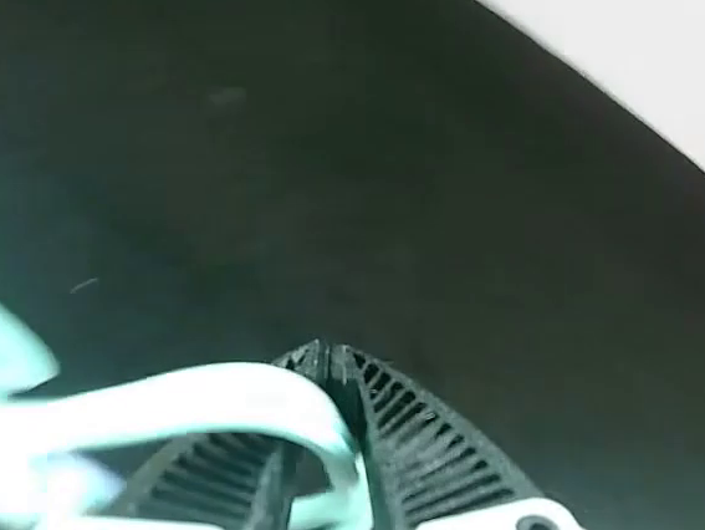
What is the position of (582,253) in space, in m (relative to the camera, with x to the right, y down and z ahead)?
(0.128, -0.007, 0.306)

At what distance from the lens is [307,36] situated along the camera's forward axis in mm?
323

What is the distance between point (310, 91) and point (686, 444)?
261 mm

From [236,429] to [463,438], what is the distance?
40 millimetres

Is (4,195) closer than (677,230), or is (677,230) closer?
(4,195)

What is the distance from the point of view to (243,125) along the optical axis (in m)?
0.28

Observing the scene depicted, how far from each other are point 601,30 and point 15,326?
0.37 m

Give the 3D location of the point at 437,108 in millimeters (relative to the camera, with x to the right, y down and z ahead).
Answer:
(50, -92, 328)

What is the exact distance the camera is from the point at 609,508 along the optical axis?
0.23m

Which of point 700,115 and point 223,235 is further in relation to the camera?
point 700,115

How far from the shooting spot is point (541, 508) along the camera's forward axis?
7.8 centimetres

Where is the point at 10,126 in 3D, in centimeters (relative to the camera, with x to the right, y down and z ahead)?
(-14.0, -5.7, 23.9)

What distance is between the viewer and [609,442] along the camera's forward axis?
0.826ft

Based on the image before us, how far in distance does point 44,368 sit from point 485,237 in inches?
8.09

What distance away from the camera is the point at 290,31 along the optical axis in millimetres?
320

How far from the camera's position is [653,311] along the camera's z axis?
301 mm

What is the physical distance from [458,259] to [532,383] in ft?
0.23

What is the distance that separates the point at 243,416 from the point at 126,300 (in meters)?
0.14

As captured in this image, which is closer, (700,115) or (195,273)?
(195,273)

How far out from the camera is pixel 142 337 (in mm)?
214

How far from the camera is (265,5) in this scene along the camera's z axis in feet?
1.06
